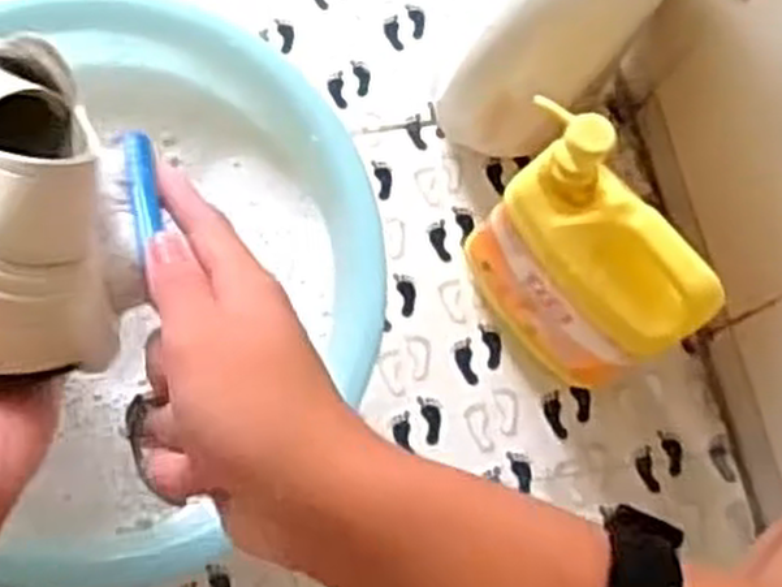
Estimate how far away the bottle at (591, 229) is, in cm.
74.9
